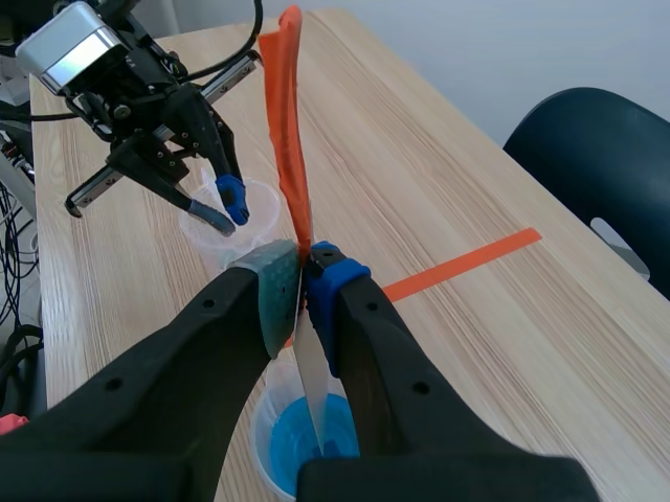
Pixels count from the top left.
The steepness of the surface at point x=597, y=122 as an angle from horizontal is 46°.
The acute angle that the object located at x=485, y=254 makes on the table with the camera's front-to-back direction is 66°.
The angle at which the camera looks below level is 54°.
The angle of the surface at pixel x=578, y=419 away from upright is 90°.
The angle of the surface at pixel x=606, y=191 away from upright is 20°.
